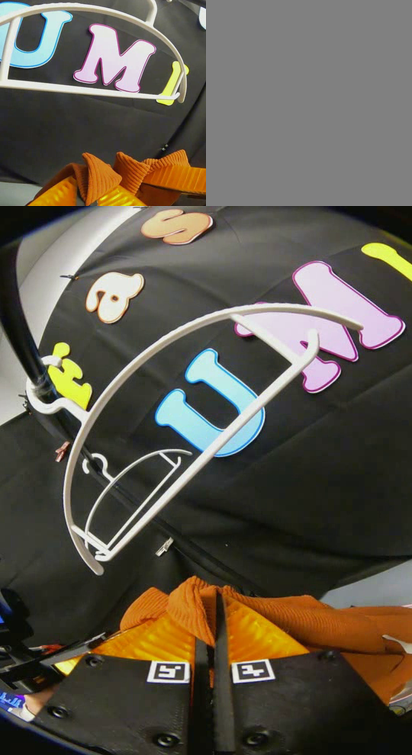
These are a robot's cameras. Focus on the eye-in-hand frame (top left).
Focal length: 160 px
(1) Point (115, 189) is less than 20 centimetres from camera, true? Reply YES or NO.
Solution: YES
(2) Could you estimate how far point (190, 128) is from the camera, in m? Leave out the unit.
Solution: 1.095
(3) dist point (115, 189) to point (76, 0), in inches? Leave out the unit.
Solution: 29.4
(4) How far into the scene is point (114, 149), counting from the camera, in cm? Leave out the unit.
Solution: 99.8
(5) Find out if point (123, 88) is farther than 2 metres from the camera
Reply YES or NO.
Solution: NO
